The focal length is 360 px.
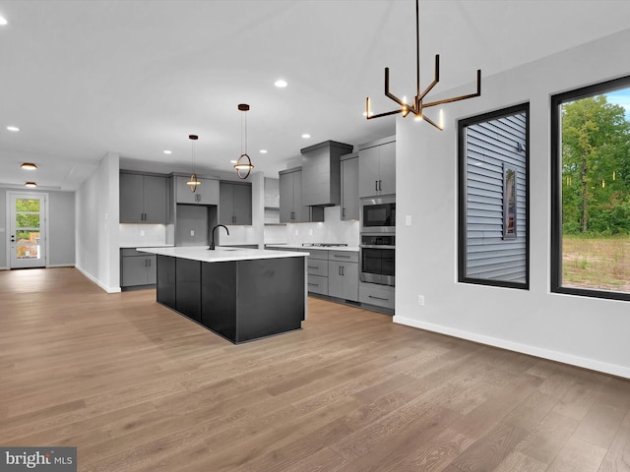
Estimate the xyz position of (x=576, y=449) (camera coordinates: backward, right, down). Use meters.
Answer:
(-1.87, 1.36, 1.12)

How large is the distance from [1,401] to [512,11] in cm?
436

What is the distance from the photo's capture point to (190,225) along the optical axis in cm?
829

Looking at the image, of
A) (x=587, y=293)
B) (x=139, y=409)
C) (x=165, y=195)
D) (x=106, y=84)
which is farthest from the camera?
(x=165, y=195)

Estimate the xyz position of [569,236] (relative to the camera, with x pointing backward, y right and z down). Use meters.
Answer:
(-3.14, 2.23, 0.00)

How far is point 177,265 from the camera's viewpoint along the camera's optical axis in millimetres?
5113

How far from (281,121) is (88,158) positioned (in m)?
4.68

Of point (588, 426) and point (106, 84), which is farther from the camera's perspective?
point (106, 84)

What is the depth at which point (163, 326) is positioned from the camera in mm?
4289

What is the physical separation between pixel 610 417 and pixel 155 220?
25.5 feet

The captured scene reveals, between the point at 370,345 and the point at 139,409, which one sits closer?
the point at 139,409

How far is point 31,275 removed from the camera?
966cm

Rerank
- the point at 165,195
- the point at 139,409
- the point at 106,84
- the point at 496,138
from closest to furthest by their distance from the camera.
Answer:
1. the point at 139,409
2. the point at 106,84
3. the point at 496,138
4. the point at 165,195

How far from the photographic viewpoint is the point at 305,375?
282 cm

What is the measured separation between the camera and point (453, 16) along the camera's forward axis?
255 cm

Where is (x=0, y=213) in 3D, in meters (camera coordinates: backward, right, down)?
(-10.98, -9.65, -0.68)

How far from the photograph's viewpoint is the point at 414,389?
8.38ft

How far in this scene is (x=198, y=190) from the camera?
311 inches

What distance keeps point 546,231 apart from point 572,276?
1.44 ft

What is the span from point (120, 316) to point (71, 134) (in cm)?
289

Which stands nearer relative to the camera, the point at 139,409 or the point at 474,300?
the point at 139,409

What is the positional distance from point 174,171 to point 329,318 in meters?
5.65

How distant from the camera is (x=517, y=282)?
3.42 meters
